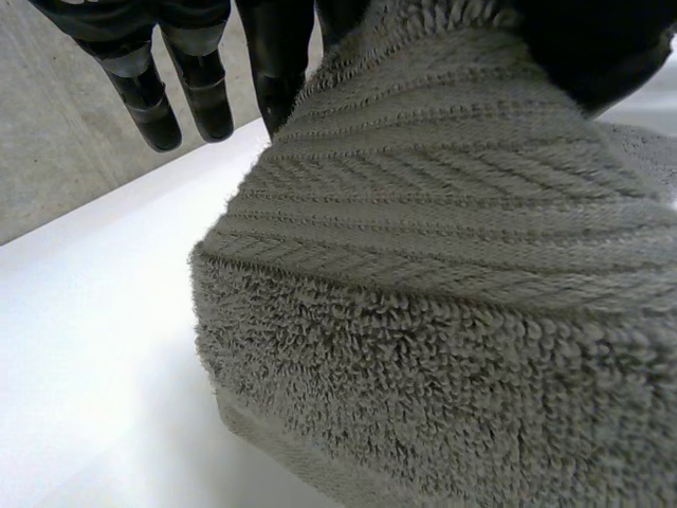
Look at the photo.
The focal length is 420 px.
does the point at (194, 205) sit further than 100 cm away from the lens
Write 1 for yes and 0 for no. 0
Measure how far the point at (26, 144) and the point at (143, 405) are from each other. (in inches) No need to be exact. Approx. 21 in.
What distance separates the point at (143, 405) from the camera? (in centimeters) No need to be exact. Approx. 29 cm.
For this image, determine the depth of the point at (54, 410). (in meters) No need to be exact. Approx. 0.30 m.
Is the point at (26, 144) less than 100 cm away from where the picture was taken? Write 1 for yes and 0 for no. 1
